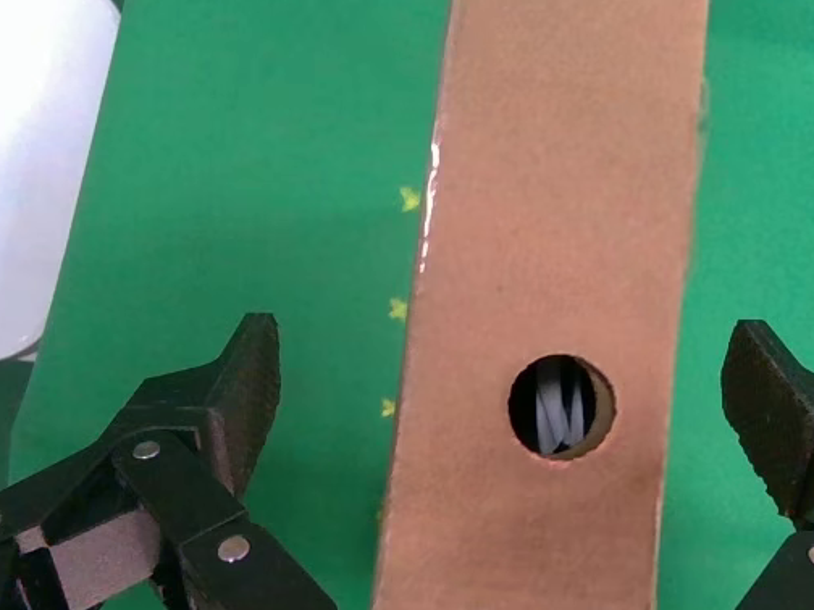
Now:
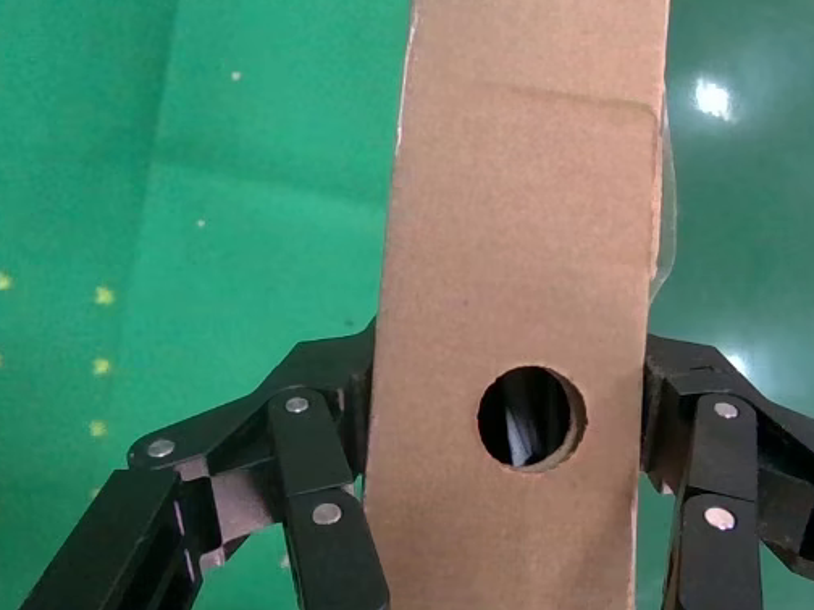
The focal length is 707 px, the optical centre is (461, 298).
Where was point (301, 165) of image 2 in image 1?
[796, 16]
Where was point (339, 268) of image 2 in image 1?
out of view
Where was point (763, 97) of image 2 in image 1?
out of view
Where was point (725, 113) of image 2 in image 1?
out of view
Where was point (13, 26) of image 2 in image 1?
out of view
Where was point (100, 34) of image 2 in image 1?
out of view
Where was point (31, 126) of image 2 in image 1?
out of view
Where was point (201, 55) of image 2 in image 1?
out of view
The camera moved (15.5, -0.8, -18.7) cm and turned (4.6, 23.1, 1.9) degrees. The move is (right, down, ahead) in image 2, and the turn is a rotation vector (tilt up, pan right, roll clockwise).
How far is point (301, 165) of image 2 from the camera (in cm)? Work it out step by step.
In image 1: (796, 16)
Lens distortion: small
With the camera's turn undone = (796, 16) rotated by (-4.6, -23.1, -1.9) degrees = (477, 98)
Parallax in x = 477 - 301 = 176 px
Pixels from centre = 477 - 461 = 16 px
Depth = (focal length * move right - pixels from centre * move ahead) / parallax = (707 * 15.5 - 16 * (-18.7)) / 176 = (10958.5 - (-299.2)) / 176 = 11257.7 / 176 = 64.0 cm
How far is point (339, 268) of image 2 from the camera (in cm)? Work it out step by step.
In image 1: out of view, so can't triangulate
Depth by eye ≈ 62.7 cm
